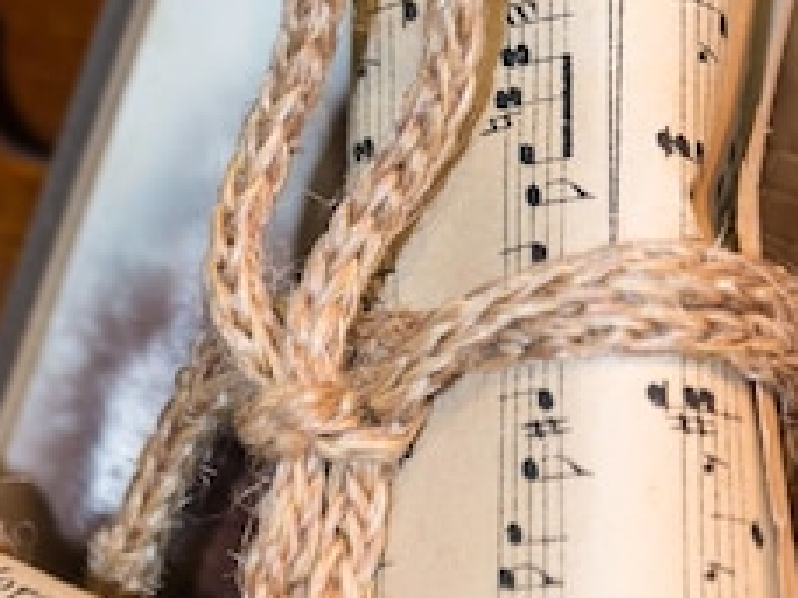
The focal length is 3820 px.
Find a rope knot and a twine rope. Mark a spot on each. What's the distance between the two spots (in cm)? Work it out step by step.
Rope knot: at (323, 424), depth: about 50.4 cm
Twine rope: at (379, 354), depth: about 51.8 cm
Offset in the image plane: about 1.0 cm
Depth offset = 51.8 - 50.4 = 1.4 cm
Total distance = sqrt(offset in the image plane^2 + depth offset^2) = sqrt(1.0^2 + 1.4^2) = 1.7 cm
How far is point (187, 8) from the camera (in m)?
0.630
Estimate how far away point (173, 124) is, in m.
0.624
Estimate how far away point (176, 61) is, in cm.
62.8
